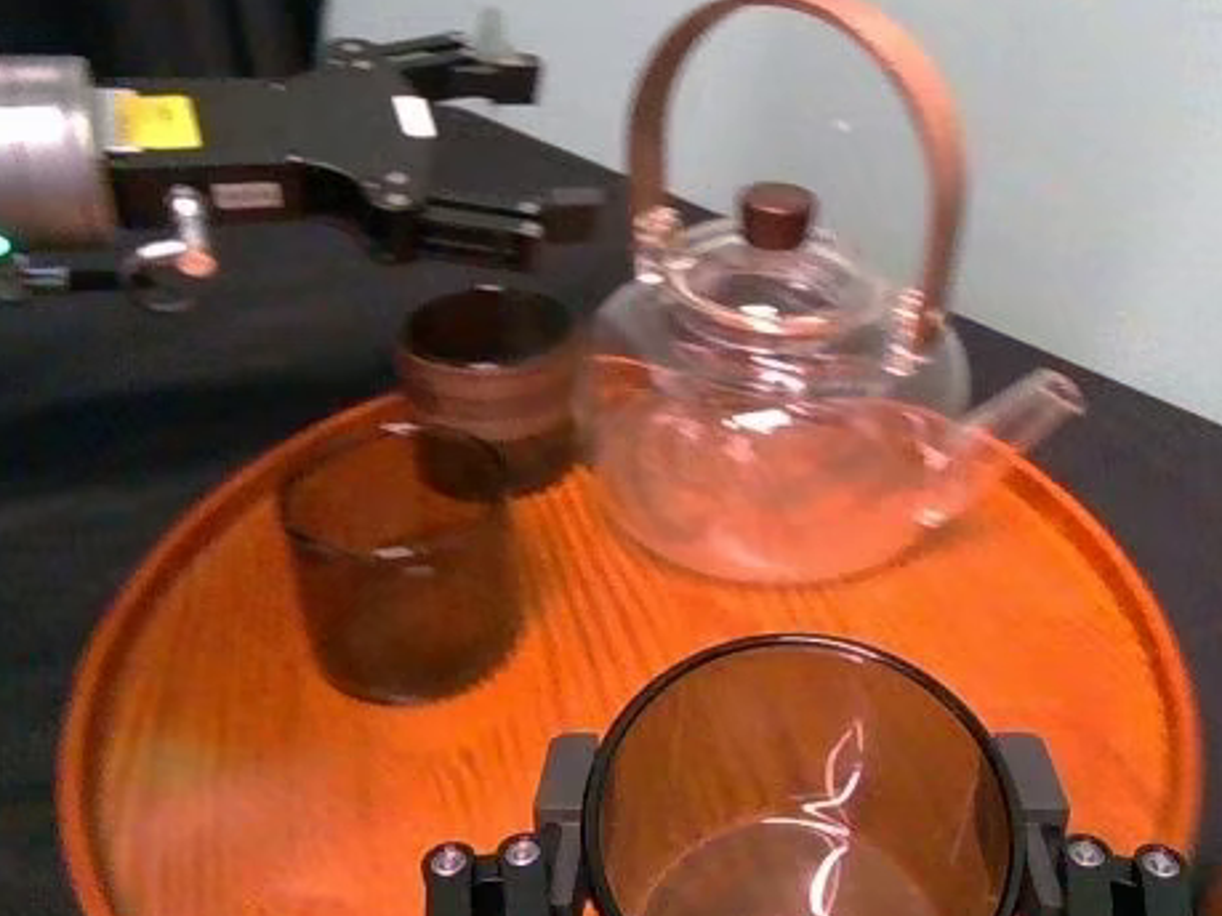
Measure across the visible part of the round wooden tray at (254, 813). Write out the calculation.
Actual size ~ 33.3 cm
Opposite edges: (66, 834), (1100, 529)
Size in pixels = sqrt((1100 - 66)**2 + (834 - 529)**2) = 1078 px
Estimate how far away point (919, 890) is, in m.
0.190
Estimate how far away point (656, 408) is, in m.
0.355
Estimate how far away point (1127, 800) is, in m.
0.300
